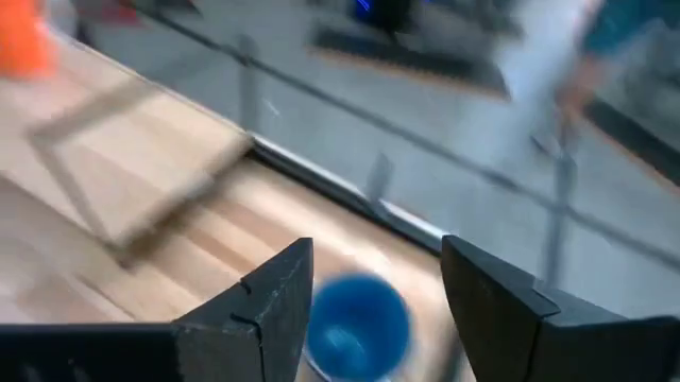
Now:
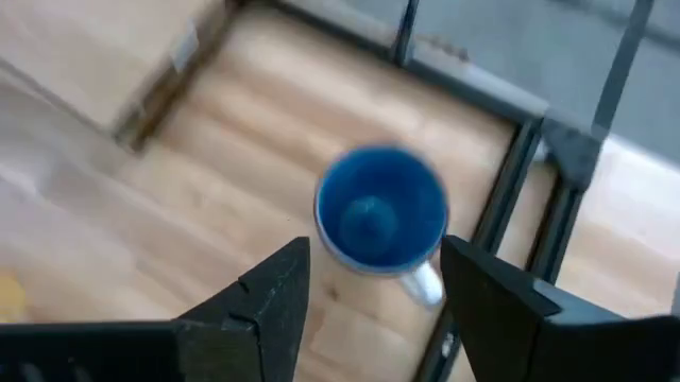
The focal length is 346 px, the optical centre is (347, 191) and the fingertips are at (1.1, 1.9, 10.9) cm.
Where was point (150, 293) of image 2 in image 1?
out of view
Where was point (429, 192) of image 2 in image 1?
[398, 317]
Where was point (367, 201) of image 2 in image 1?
[336, 333]
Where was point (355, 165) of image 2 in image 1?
[335, 290]
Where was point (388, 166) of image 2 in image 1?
[362, 295]
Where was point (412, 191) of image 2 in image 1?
[383, 319]
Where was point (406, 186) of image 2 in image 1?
[377, 315]
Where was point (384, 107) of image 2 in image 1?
[356, 248]
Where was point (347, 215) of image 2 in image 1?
[316, 347]
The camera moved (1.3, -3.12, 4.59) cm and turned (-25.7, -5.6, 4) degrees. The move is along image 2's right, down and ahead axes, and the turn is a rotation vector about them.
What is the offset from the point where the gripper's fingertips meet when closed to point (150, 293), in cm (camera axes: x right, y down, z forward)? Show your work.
Same point in image 1: out of view, so can't triangulate
Estimated depth ≈ 29.3 cm
Right of the camera ≈ -16.9 cm
Down from the camera ≈ 8.7 cm
From the fingertips = (right, down, depth) − fingertips = (-16.9, 8.7, 29.3) − (1.1, 1.9, 10.9) = (-18.0, 6.8, 18.4) cm
Between the fingers? no
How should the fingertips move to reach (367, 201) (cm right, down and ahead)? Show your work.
Same point in image 1: (336, 333)
Lens distortion: small
Corrected for the turn = (336, 333) rotated by (25.7, 5.6, -4) degrees = (374, 170)
Disparity in y = 170 − 201 = -31 px
Pixels from centre = 170 − 191 = -21 px
Depth = (focal length × move down − pixels from centre × move ahead) ÷ disparity = (346 × (-3.12) − (-21) × 4.59) ÷ (-31) = (-1079.52 − (-96.39)) ÷ (-31) = -983.13 ÷ (-31) = 31.7 cm
Right of the camera = (x − centre x) × depth ÷ focal length = (367 − 347) × 31.7 ÷ 346 = 1.8 cm
Down from the camera = (y − centre y) × depth ÷ focal length = (201 − 191) × 31.7 ÷ 346 = 0.9 cm
From the fingertips = (right, down, depth) − fingertips = (1.8, 0.9, 31.7) − (1.1, 1.9, 10.9) = (0.7, -1.0, 20.8) cm
Between the fingers? no
